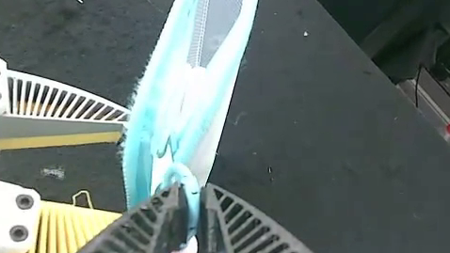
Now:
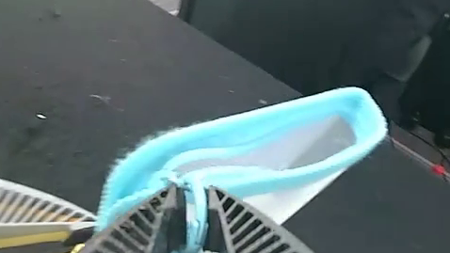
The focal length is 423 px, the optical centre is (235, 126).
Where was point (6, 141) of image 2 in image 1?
[42, 19]
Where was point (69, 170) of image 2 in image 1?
[100, 64]
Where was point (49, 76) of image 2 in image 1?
out of view
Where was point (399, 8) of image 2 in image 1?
out of view
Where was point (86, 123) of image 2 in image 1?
[123, 17]
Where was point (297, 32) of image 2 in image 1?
out of view
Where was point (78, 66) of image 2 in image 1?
out of view
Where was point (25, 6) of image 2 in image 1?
out of view
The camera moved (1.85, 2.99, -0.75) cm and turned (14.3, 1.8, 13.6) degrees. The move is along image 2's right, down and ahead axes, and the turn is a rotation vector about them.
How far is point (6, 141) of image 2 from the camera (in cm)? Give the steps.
Same point in image 1: (42, 19)
Lens distortion: small
Corrected for the turn = (42, 19) rotated by (-14.3, -1.8, -13.6) degrees = (22, 174)
Parallax in y = 174 - 141 = 33 px
Pixels from centre = 174 - 126 = 48 px
Depth = (focal length * move down - pixels from centre * move ahead) / parallax = (423 * 2.99 - 48 * (-0.75)) / 33 = (1264.77 - (-36)) / 33 = 1300.77 / 33 = 39.4 cm
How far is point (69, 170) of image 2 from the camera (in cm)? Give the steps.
Same point in image 1: (100, 64)
Lens distortion: small
Corrected for the turn = (100, 64) rotated by (-14.3, -1.8, -13.6) degrees = (86, 205)
Parallax in y = 205 - 170 = 35 px
Pixels from centre = 205 - 126 = 79 px
Depth = (focal length * move down - pixels from centre * move ahead) / parallax = (423 * 2.99 - 79 * (-0.75)) / 35 = (1264.77 - (-59.25)) / 35 = 1324.02 / 35 = 37.8 cm
